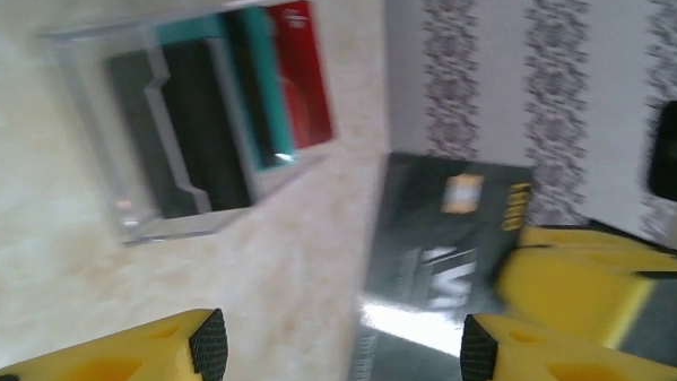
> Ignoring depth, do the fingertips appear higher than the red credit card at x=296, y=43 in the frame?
No.
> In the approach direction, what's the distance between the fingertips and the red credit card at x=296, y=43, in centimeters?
About 19 centimeters.
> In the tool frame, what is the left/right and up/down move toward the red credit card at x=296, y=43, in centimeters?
You'd move 3 centimeters to the left and 3 centimeters up.
